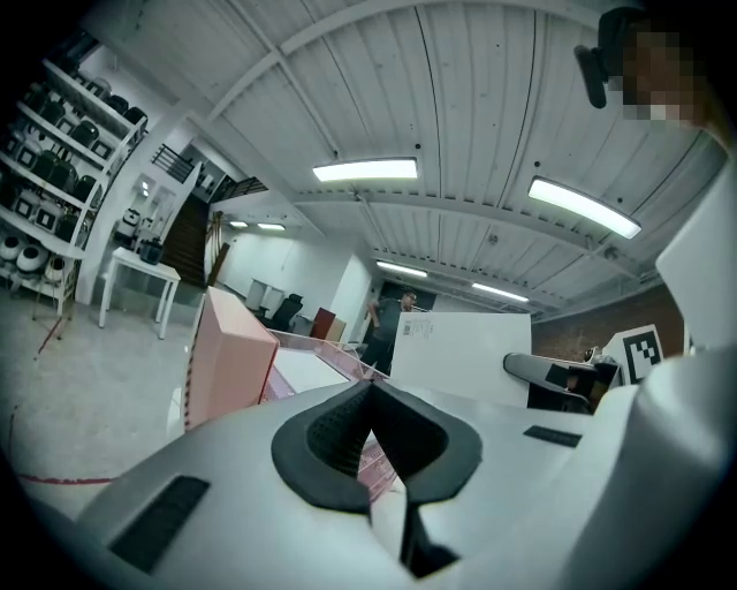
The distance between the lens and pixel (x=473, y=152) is 122.0 centimetres.
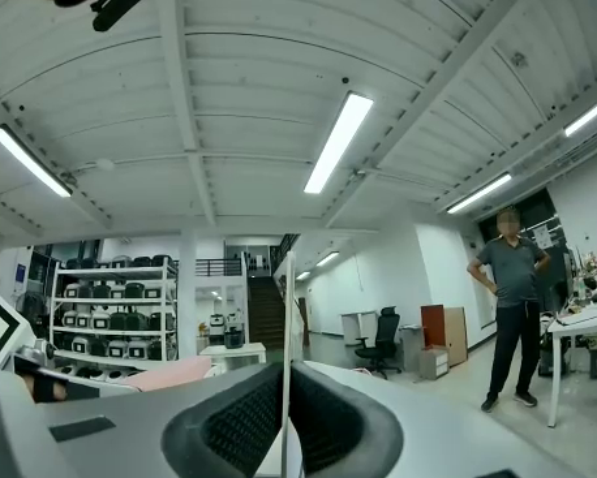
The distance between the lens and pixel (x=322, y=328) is 570.6 centimetres.
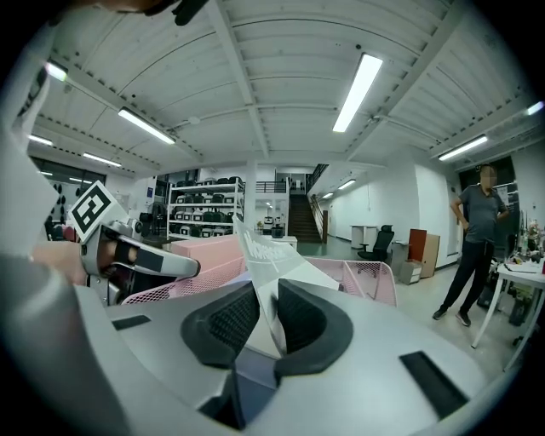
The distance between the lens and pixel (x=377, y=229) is 295.3 centimetres.
